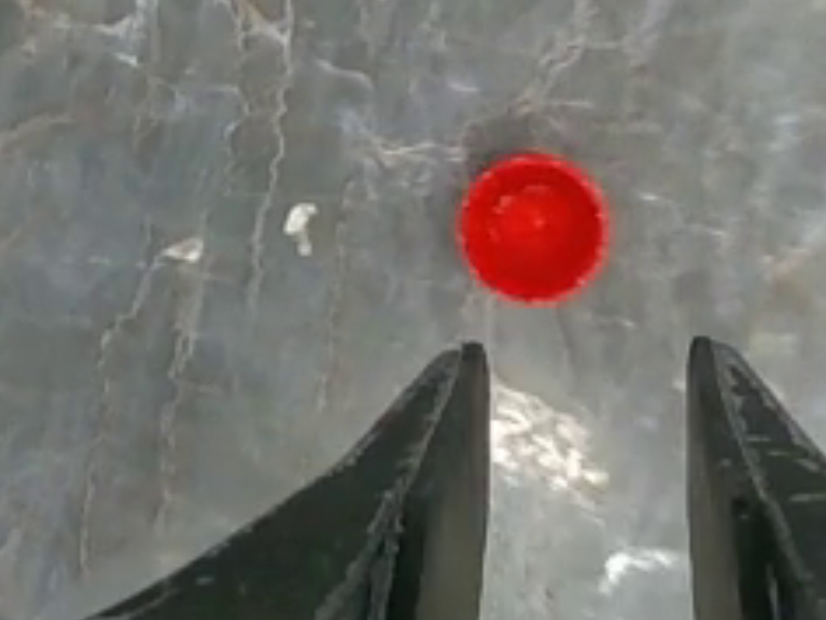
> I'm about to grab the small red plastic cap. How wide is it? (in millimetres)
30mm
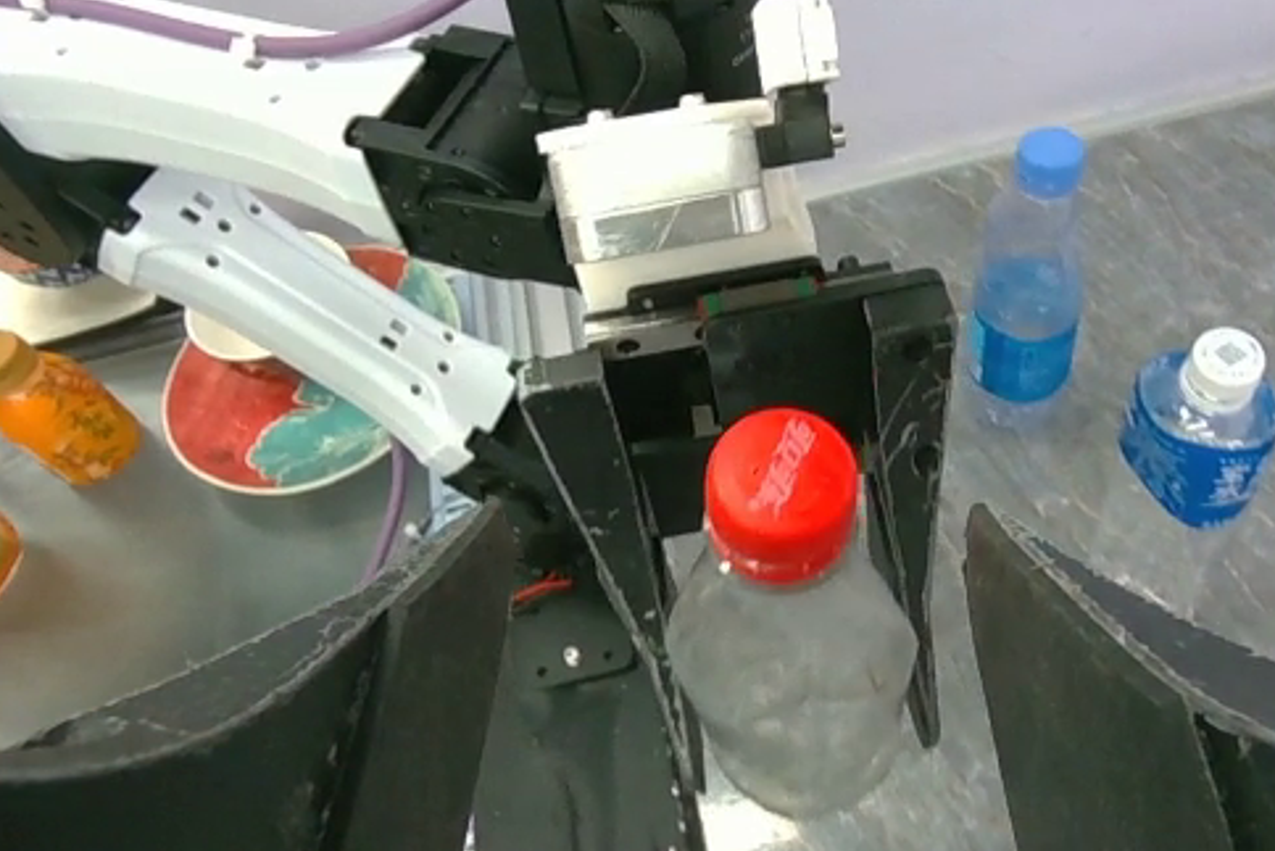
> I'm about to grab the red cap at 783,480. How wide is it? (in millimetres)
29mm
